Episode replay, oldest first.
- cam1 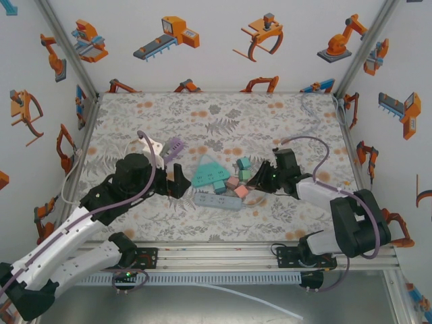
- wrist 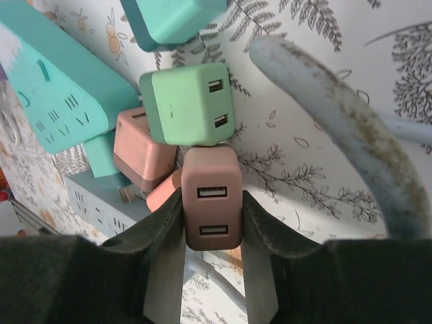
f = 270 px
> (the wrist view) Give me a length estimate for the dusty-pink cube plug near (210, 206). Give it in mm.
About 49 millimeters.
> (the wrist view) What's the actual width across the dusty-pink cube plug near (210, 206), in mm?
About 26 millimeters.
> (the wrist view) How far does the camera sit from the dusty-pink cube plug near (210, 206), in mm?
About 115 millimeters.
